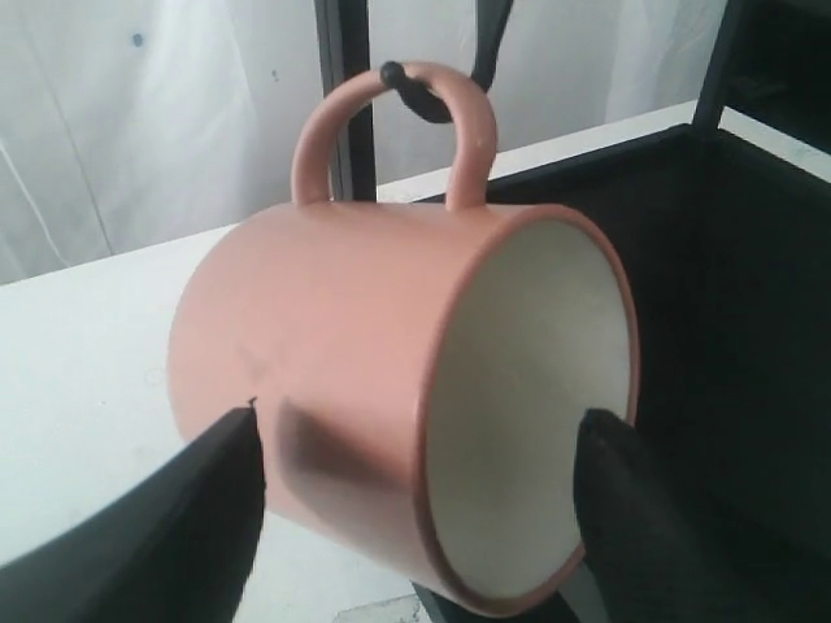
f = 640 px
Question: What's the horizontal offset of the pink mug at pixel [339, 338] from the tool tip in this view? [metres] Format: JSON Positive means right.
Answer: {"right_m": -0.016}

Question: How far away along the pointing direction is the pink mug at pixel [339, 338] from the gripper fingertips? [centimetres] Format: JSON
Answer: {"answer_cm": 0.8}

